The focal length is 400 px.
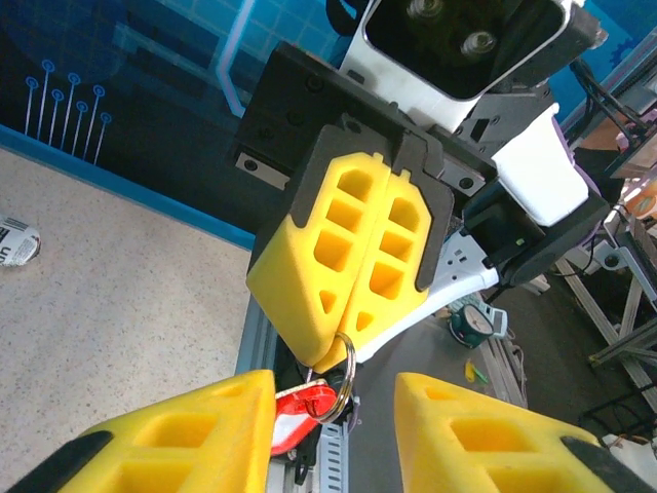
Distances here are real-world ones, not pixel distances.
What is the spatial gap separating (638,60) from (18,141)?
3.146 ft

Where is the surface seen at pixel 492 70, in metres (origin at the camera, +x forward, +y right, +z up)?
(0.119, 0.049, 0.053)

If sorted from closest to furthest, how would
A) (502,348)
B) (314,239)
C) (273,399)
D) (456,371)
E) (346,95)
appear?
(273,399)
(314,239)
(346,95)
(456,371)
(502,348)

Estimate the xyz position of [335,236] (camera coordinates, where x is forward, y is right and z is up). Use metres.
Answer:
(0.115, 0.002, 0.003)

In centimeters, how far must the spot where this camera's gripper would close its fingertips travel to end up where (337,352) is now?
1.6

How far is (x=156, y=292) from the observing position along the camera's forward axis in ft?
1.877

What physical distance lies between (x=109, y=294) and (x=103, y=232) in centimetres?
11.6

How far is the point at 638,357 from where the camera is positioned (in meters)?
2.726

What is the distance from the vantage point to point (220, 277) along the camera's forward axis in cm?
65.5

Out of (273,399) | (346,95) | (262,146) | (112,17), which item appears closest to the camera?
(273,399)

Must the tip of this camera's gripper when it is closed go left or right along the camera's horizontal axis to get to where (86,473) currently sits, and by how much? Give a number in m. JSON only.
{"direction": "left", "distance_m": 0.034}

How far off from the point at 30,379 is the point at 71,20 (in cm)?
48.0

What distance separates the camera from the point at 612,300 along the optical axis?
3092mm

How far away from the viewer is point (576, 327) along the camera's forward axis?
3.082 metres

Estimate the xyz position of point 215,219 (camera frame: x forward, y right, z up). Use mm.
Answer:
(765, -217, 51)

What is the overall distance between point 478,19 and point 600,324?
3.613 metres

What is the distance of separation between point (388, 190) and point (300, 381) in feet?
1.429

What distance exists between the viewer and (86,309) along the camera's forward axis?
50.1 cm

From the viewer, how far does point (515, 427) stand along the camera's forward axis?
0.066 meters

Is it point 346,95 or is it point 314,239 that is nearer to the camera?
point 314,239

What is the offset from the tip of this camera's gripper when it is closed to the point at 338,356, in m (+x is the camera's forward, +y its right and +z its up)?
(0.015, 0.001, 0.004)

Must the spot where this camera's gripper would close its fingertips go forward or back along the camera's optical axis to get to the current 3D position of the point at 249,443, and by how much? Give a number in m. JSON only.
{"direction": "back", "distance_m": 0.024}

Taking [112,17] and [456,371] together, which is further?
[456,371]

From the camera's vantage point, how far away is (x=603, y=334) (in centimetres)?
296.2

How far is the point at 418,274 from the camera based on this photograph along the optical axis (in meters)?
0.125

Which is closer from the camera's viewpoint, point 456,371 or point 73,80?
point 73,80

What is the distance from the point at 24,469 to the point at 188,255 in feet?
1.139
